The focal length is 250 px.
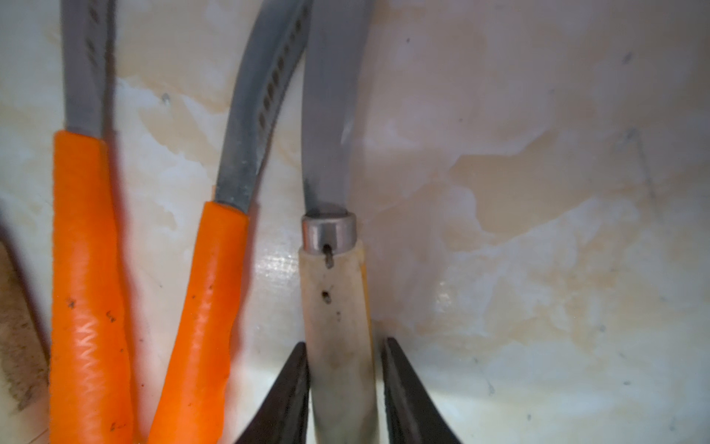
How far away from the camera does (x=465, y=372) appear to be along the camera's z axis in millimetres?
95

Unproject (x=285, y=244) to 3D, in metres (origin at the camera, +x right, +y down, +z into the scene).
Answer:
(-0.023, 0.010, 0.090)

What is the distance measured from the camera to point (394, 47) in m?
0.073

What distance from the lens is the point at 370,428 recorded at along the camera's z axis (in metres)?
0.083

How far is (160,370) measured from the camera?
11.0cm

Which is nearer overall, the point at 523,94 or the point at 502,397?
the point at 523,94

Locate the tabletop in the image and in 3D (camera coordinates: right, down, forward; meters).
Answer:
(538, 230), at (0.062, 0.005, 0.081)

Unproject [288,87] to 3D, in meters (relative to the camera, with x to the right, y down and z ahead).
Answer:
(-0.018, -0.037, 0.078)

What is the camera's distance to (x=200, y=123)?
84 millimetres

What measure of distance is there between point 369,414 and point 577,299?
0.259 feet

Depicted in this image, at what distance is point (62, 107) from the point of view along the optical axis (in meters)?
0.087

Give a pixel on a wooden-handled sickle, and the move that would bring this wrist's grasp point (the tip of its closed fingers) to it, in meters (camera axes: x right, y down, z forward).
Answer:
[334,308], offset (-0.005, -0.024, -0.019)

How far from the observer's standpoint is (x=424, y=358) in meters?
0.095

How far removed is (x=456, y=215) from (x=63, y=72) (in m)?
0.140

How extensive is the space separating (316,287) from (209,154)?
0.184 ft

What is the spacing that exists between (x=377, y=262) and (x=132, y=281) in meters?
0.098

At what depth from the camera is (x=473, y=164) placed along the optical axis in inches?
3.08

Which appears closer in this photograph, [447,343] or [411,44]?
[411,44]
